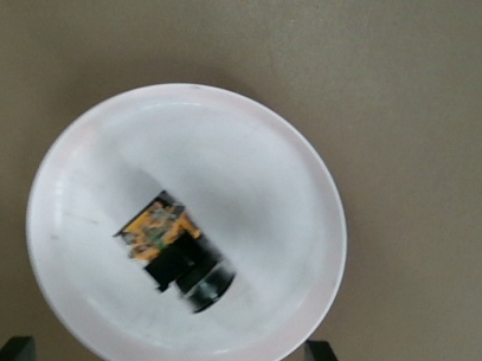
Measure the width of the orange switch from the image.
0.037 m
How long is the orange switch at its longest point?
0.065 m
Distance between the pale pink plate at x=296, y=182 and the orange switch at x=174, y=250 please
0.078 m
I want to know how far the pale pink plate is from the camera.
0.259 m
